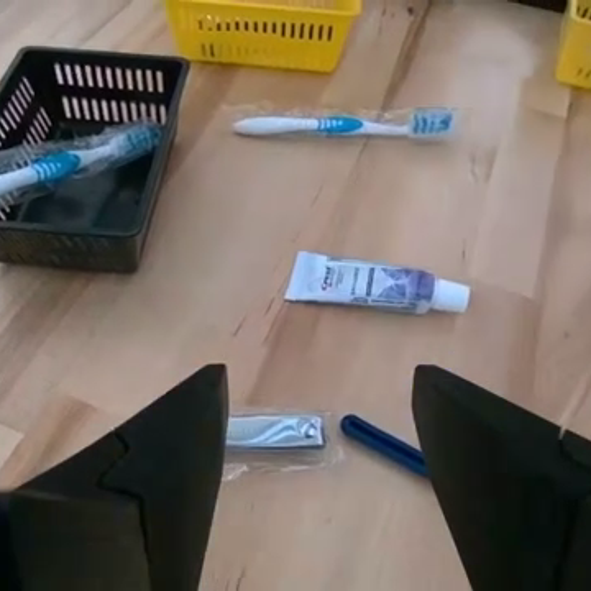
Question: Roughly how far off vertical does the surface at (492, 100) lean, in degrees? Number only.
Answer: 90

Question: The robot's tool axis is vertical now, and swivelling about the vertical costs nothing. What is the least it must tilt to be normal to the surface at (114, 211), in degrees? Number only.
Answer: 2

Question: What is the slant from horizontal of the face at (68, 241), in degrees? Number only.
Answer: 78

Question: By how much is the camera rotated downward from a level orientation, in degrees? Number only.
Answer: 56

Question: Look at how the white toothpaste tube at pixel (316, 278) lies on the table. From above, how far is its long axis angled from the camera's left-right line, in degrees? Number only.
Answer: 17

